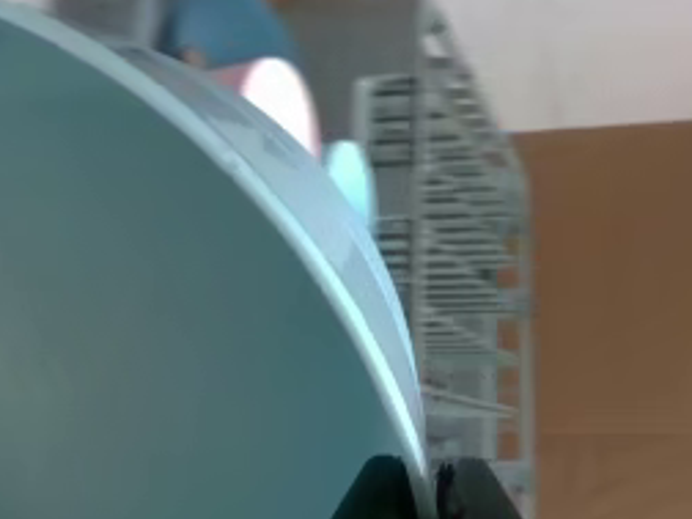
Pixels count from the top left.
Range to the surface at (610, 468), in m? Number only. 1.118
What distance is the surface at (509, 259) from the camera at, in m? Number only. 1.012
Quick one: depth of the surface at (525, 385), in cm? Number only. 102.7
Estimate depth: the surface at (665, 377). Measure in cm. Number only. 111.9
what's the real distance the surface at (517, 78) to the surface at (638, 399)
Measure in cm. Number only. 43.4
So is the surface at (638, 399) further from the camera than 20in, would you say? yes
